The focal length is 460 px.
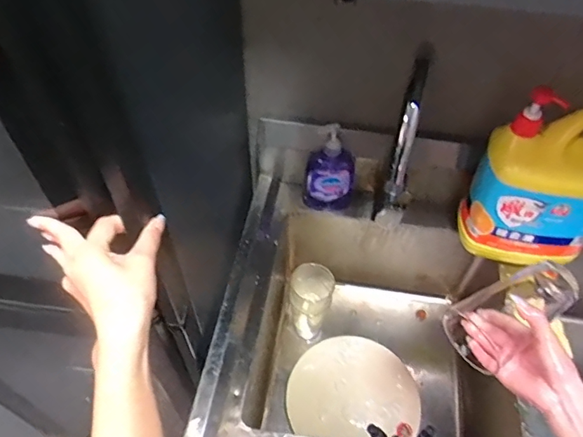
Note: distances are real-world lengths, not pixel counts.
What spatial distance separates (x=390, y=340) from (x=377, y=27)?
0.692 meters

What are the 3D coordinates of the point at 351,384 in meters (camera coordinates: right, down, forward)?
(0.124, 0.343, 0.944)

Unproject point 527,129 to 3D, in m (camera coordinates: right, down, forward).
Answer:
(0.356, -0.134, 0.690)

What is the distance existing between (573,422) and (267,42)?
721mm

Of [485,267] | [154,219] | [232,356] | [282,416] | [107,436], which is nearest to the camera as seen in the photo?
[107,436]

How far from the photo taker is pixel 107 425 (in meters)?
0.353

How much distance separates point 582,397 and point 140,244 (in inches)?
18.69

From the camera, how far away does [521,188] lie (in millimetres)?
702

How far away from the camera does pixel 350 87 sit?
2.808ft

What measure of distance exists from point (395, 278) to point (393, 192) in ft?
0.965

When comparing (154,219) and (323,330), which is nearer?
(154,219)

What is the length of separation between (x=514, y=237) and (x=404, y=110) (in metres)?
0.346

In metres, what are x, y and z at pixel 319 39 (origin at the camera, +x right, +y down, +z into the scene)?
(0.050, -0.314, 0.801)

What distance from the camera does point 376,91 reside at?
2.749 ft

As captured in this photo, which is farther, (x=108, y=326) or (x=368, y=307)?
(x=368, y=307)

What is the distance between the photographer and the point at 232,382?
0.709 metres

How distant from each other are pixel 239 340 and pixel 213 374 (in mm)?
69

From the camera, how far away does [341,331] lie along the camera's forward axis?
1.079 meters

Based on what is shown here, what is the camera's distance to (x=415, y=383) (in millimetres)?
966

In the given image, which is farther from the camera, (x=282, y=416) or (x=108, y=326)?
(x=282, y=416)

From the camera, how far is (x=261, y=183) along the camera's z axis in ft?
3.159

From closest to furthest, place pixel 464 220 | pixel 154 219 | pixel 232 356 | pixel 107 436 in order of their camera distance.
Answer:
pixel 107 436
pixel 154 219
pixel 232 356
pixel 464 220

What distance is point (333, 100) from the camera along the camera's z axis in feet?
2.924
